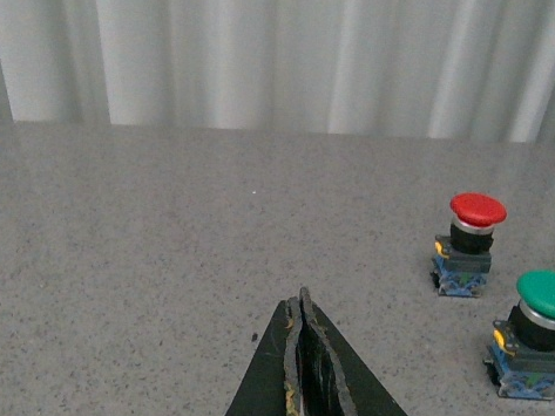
<question>How much depth separates the point at (x=94, y=328) from the point at (x=476, y=73)? In inches, please.</question>
<answer>13</answer>
<question>Tell me the distance from the viewpoint to the point at (x=523, y=200). In inches, please.</question>
<answer>20</answer>
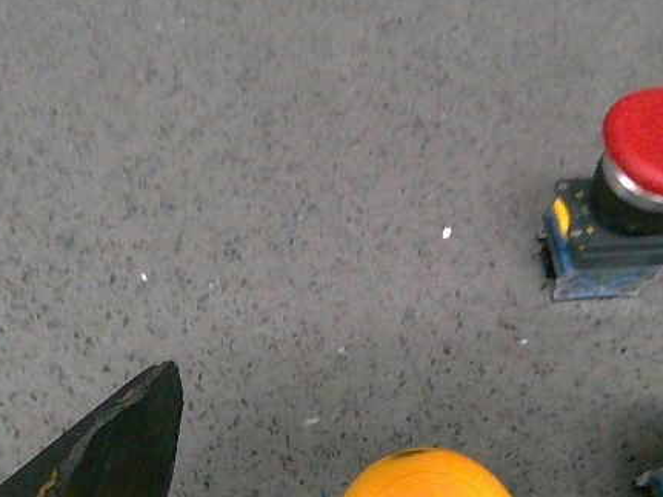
<question>Tell me the distance from the viewpoint to the point at (x=589, y=51). In inches, please.</question>
<answer>11</answer>
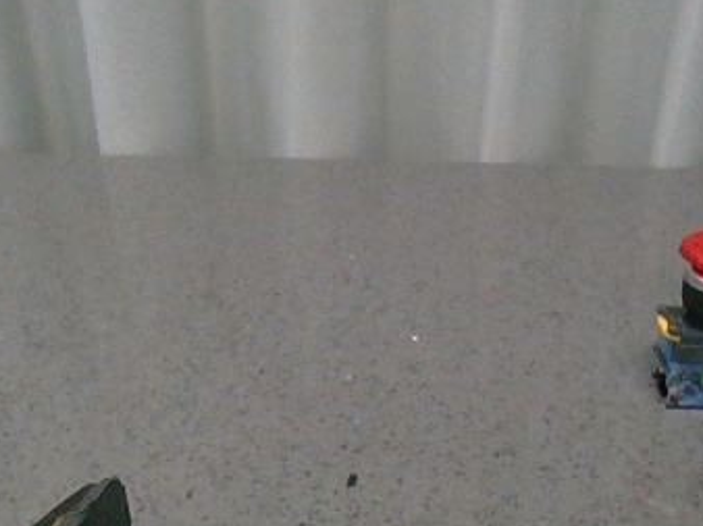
<question>Tell me the distance from the viewpoint to the point at (x=271, y=179). In inches, please.</question>
<answer>26</answer>
